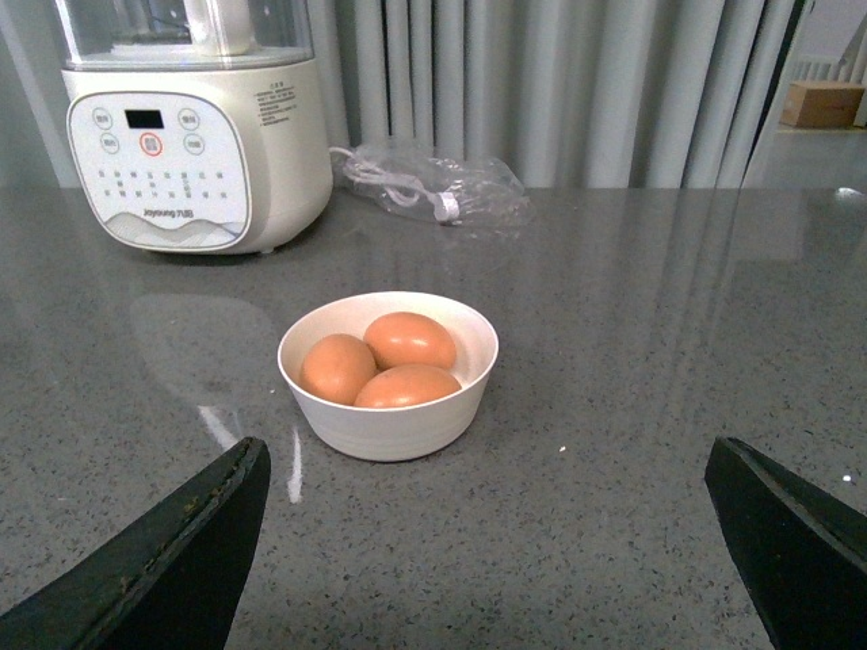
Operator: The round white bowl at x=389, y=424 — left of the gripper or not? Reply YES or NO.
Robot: YES.
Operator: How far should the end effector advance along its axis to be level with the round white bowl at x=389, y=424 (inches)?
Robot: 5 in.
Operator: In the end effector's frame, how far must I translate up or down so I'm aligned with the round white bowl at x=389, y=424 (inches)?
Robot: Down: 4 in.
